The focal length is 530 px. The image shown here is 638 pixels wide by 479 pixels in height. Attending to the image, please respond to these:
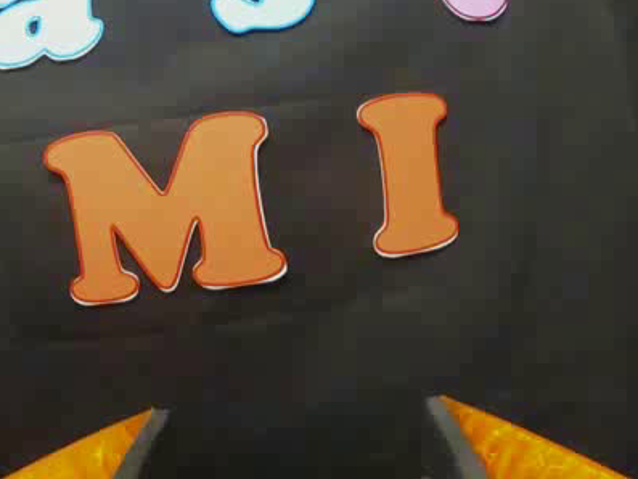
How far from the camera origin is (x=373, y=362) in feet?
3.07

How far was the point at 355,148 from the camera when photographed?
2.921ft

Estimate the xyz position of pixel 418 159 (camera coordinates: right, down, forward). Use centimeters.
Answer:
(17.7, -15.9, 90.8)

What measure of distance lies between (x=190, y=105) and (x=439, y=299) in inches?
23.27

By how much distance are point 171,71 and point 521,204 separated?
2.288ft

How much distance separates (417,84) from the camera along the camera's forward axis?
0.91 meters

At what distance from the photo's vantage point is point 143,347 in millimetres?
879

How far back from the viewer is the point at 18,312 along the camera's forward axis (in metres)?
0.84

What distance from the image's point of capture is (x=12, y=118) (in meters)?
0.80

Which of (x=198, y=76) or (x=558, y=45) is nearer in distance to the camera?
(x=198, y=76)

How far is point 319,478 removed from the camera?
956 mm

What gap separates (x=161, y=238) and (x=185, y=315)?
15.9 cm

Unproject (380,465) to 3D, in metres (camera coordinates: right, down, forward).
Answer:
(0.127, 0.522, 0.968)

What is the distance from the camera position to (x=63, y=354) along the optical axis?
2.835 ft

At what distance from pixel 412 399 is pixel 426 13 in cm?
84.4

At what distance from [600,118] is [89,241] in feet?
3.39

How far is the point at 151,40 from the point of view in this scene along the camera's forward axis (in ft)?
2.74

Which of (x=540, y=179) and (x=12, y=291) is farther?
(x=540, y=179)

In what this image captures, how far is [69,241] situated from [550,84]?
0.97 metres

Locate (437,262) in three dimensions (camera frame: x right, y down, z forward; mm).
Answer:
(214, 50, 933)

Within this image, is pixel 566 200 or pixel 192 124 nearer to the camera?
pixel 192 124
